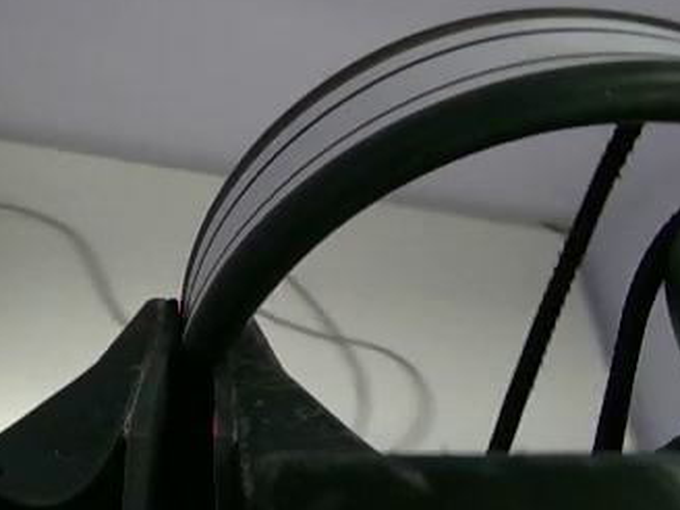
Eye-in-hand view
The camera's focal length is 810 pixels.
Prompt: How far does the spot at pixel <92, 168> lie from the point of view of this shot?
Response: 67.6 centimetres

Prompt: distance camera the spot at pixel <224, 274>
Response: 11.0 centimetres

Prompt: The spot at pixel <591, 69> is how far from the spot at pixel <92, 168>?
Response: 62.8 centimetres

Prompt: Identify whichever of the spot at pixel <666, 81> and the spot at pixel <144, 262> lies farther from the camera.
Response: the spot at pixel <144, 262>

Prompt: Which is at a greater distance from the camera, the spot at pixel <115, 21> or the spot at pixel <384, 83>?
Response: the spot at pixel <115, 21>

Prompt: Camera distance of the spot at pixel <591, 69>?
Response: 9.9 centimetres

